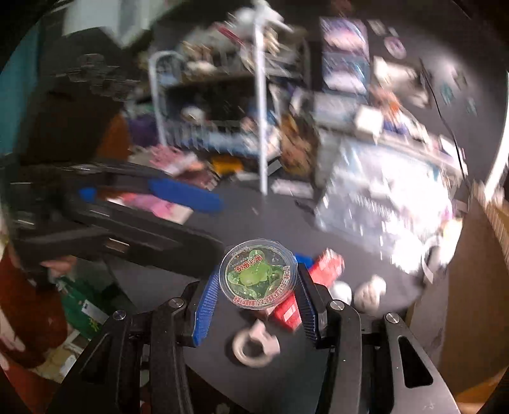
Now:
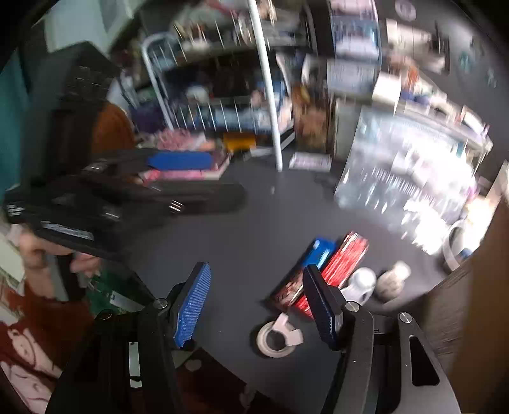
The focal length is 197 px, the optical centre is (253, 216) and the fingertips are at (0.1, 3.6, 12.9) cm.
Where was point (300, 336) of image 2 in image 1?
[277, 346]
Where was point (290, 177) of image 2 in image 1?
[274, 200]
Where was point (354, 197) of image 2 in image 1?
[334, 220]
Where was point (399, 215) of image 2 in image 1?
[376, 237]
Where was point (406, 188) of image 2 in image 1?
[384, 212]
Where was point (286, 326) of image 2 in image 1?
[264, 335]
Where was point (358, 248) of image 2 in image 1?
[334, 264]
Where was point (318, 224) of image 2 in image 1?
[297, 243]
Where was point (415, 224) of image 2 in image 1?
[393, 245]
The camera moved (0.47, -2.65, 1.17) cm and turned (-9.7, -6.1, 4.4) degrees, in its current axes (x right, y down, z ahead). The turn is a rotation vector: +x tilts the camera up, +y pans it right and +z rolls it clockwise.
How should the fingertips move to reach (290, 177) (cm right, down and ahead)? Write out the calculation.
Match in image 1: (274, 200)
Lens distortion: too large to triangulate
Depth ~ 36.1 cm
Right of the camera ~ 7.0 cm
Down from the camera ~ -7.4 cm
Offset = (right, down, depth) - fingertips = (7.0, -7.4, 36.1) - (0.1, 3.6, 12.9) = (6.9, -11.0, 23.2) cm
Would closing now pinch that exact spot? no
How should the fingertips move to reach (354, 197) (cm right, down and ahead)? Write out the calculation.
Match in image 1: (334, 220)
Lens distortion: too large to triangulate
Depth ~ 27.6 cm
Right of the camera ~ 15.7 cm
Down from the camera ~ -2.9 cm
Offset = (right, down, depth) - fingertips = (15.7, -2.9, 27.6) - (0.1, 3.6, 12.9) = (15.6, -6.5, 14.7) cm
Would closing now pinch that exact spot? no
